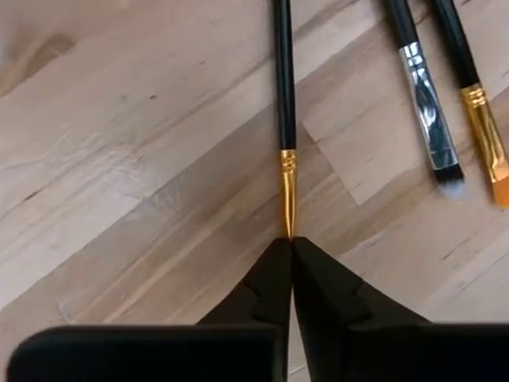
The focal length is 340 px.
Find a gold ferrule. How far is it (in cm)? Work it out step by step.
Pixel: (290, 159)
Endpoints: (288, 150), (288, 237)
Size in pixels = 237 − 150 = 87 px
True size ≈ 2.5 cm
Depth = focal length × true size / size in pixels = 340 × 2.5 / 87 = 9.8 cm
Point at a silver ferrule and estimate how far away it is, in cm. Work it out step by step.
Pixel: (426, 101)
Endpoints: (407, 45), (446, 167)
Size in pixels = √((446 − 407)² + (167 − 45)²) = 128 px
True size ≈ 3.7 cm
Depth = focal length × true size / size in pixels = 340 × 3.7 / 128 = 9.8 cm
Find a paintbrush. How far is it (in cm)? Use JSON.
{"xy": [504, 181], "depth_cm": 10.7}
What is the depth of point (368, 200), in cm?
10.2
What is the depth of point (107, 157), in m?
0.087
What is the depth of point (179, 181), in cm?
9.2
